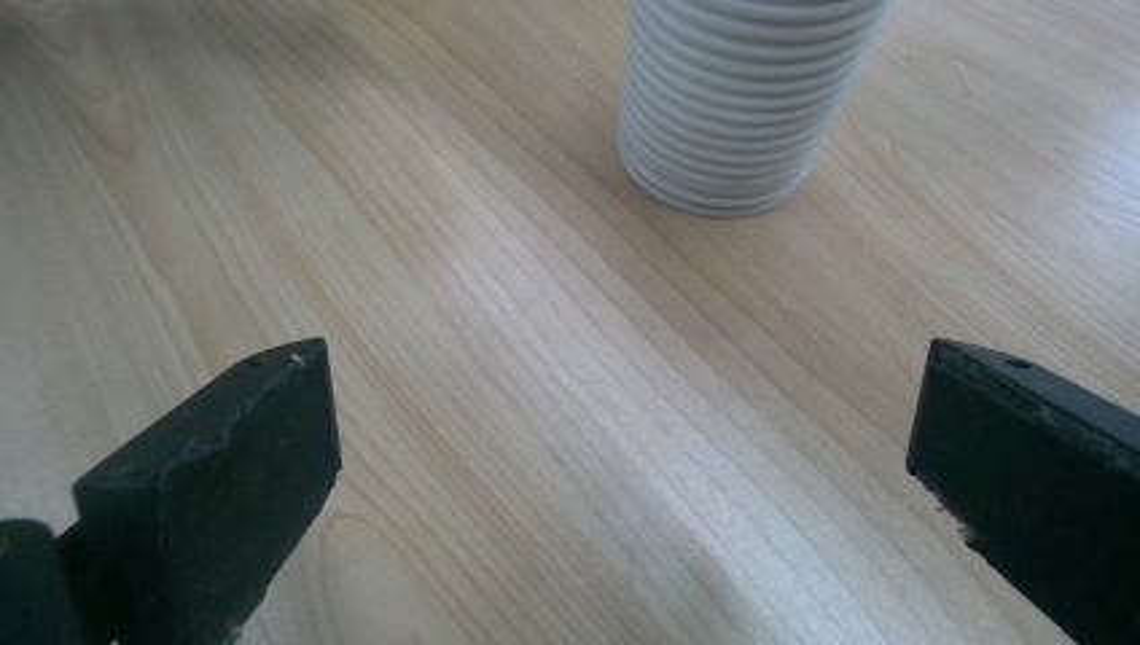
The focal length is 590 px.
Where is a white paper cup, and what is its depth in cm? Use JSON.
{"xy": [743, 65], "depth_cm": 15.4}
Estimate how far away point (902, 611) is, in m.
0.143
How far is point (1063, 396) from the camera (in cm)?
6.9
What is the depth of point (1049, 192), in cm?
21.1
